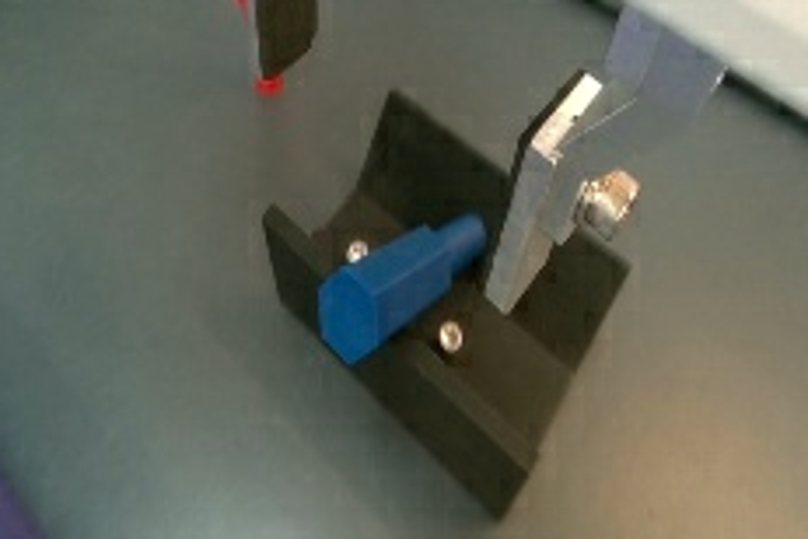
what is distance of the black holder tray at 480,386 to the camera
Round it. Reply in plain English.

0.23 m or so.

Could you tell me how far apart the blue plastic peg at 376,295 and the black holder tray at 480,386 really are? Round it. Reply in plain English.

Close to 0.09 m.

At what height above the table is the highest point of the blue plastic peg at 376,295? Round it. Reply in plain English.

It reaches 0.09 m.

